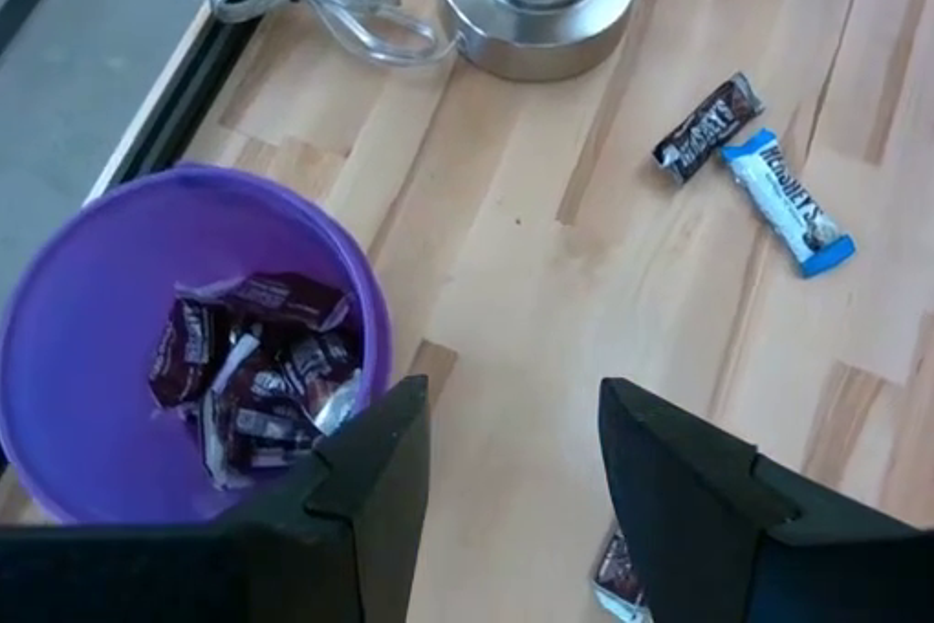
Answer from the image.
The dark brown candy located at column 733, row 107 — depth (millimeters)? Its depth is about 358 mm.
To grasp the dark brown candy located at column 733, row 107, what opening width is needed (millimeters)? It's about 26 mm across.
